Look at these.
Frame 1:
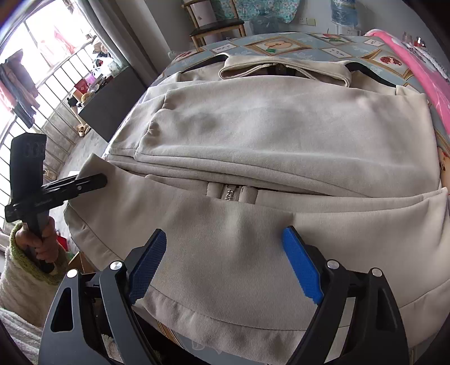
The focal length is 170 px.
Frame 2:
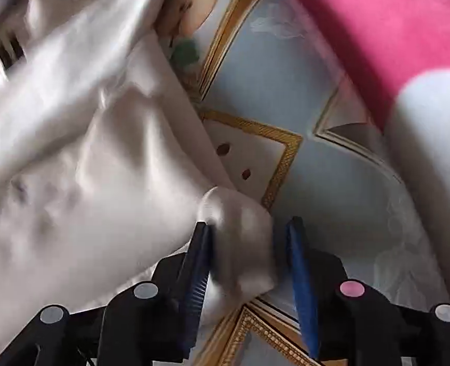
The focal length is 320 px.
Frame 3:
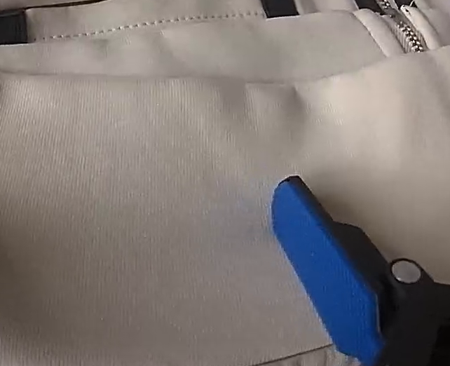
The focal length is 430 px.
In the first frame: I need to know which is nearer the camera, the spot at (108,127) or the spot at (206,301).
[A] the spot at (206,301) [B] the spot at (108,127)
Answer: A
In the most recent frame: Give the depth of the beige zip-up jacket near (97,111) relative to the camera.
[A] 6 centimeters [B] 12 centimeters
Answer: B
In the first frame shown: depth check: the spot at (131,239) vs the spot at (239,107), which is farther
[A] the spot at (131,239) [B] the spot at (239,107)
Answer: B
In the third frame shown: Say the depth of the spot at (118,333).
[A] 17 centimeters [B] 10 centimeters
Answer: B
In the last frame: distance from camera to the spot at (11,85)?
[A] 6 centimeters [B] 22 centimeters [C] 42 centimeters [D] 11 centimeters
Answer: D
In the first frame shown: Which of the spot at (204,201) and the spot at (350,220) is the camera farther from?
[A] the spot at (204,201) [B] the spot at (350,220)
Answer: A
